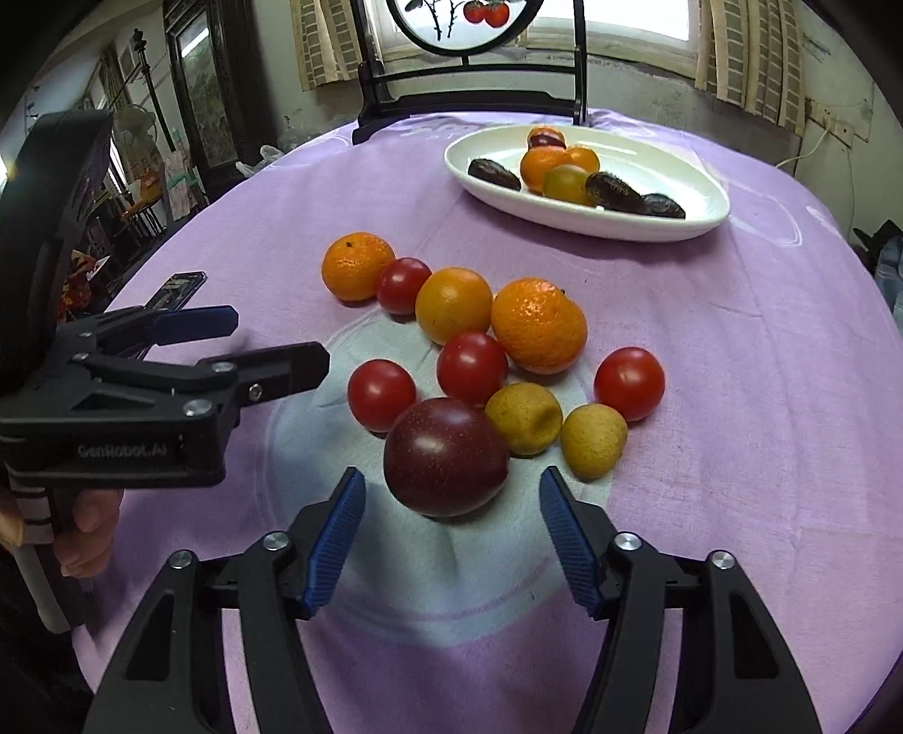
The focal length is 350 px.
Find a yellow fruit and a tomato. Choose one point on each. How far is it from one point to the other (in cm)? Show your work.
Yellow fruit: at (525, 411), depth ≈ 11.8 cm
Tomato: at (628, 383), depth ≈ 12.0 cm
Difference across the image ≈ 4.3 cm
Depth difference = 12.0 − 11.8 = 0.2 cm
Distance = √(difference across the image² + depth difference²) = √(4.3² + 0.2²) = 4.3 cm
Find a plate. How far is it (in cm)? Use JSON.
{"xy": [650, 169], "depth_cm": 26.5}
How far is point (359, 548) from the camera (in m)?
0.116
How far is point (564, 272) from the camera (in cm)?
19.3
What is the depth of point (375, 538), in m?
0.118
